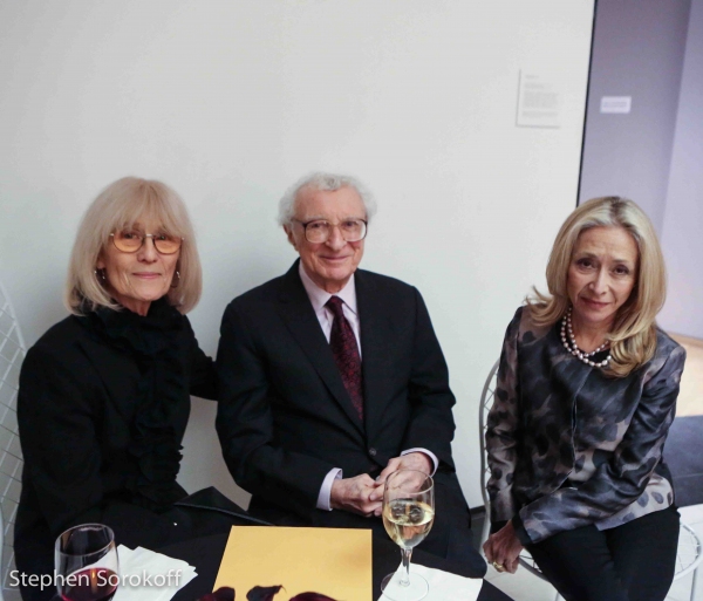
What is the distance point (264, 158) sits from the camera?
206 cm

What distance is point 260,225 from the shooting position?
2.12m

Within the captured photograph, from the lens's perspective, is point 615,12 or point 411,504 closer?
point 411,504

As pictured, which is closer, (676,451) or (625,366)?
(625,366)

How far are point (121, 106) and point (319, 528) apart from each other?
1395 millimetres

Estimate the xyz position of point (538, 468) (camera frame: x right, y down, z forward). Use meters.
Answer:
(0.52, 0.47, 1.70)

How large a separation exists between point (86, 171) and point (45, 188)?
13 centimetres

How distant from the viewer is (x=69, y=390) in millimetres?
1419

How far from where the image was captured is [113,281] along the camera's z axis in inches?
61.8

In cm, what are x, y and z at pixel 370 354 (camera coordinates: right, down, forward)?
(6, 16, 181)

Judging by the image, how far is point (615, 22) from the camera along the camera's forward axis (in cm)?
440

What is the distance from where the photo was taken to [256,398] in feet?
5.80

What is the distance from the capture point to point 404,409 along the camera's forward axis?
1904 mm

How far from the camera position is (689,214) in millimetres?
4637

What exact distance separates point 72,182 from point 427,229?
4.10 ft

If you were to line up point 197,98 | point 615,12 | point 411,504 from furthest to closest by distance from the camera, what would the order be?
1. point 615,12
2. point 197,98
3. point 411,504

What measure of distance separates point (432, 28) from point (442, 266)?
874 millimetres

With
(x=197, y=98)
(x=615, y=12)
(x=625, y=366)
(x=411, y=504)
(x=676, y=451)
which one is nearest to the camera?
(x=411, y=504)

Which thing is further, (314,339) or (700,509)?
(700,509)

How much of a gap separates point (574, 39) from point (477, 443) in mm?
1705

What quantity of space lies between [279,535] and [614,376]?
38.3 inches

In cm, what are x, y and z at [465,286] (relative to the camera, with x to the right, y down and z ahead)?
(46, -6, 247)

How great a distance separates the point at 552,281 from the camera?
1707 mm
